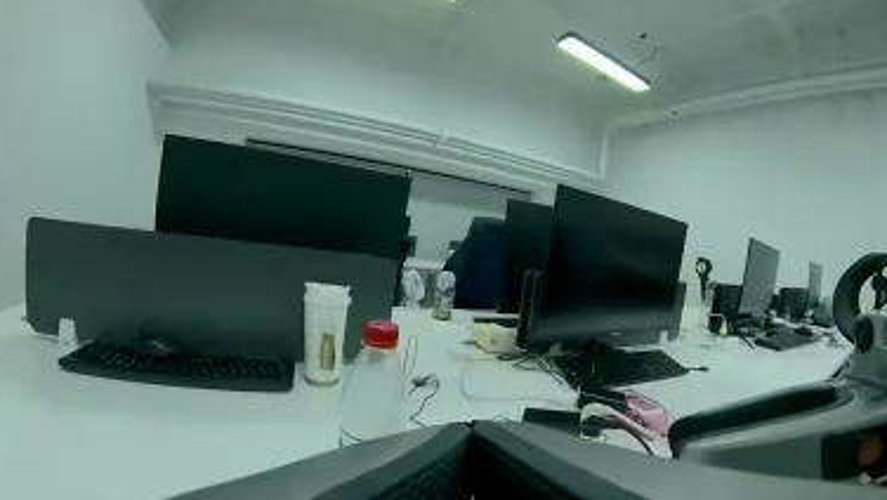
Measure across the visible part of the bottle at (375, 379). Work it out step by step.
Physical size ≈ 5.3 cm
Edges: (345, 379), (404, 379)
Apparent size = 404 − 345 = 59 px
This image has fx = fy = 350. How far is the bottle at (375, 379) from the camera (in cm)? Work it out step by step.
Distance = focal length × physical size / apparent size = 350 × 5.3 / 59 = 31.4 cm
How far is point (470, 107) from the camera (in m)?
3.602
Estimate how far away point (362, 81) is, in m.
3.103
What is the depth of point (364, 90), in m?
3.121
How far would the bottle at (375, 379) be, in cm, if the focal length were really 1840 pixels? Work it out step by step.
Distance = focal length × physical size / apparent size = 1840 × 5.3 / 59 = 165.3 cm
